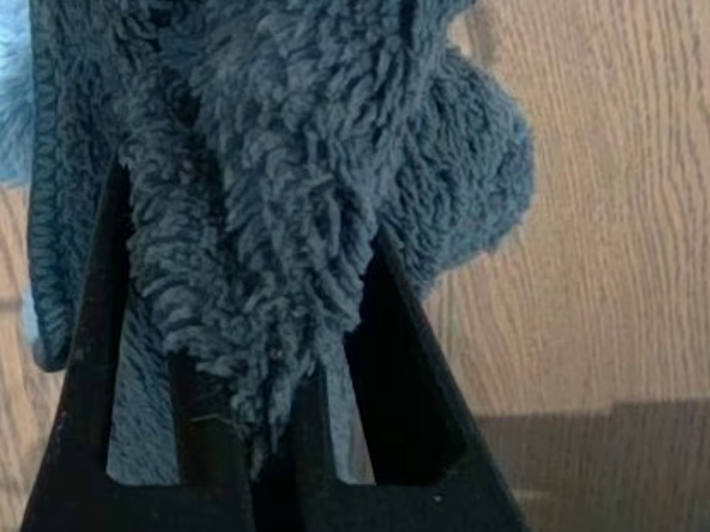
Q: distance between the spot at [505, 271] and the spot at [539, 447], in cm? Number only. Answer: 9.3
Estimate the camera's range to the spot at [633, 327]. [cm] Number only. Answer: 51.1
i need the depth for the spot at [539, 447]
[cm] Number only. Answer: 53.3
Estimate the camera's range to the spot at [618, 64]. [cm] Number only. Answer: 45.3
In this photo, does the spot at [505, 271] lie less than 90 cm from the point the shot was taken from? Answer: yes
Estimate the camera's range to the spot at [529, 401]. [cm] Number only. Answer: 52.1
